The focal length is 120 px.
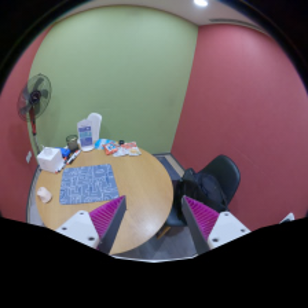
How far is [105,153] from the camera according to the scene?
758 mm

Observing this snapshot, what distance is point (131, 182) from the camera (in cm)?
59.7

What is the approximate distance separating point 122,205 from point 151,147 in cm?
188.6

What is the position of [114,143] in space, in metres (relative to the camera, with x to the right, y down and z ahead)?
(-0.293, -0.074, 0.860)

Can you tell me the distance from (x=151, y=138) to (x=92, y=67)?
1.368m

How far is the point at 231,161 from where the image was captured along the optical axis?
2.649ft

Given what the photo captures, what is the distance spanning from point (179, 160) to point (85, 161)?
5.346 ft

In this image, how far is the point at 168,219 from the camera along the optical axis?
72.9 cm

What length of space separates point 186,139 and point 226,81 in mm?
1074

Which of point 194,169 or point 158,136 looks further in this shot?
point 158,136

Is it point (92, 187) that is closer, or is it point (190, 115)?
point (92, 187)

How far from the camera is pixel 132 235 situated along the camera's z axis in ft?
1.192

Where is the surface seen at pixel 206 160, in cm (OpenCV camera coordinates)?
(70.5, 8.8, 150.6)

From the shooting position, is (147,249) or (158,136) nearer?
(147,249)

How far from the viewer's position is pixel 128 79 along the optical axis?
124.9cm

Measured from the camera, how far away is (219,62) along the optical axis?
101.0 cm

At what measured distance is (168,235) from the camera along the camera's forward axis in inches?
39.86

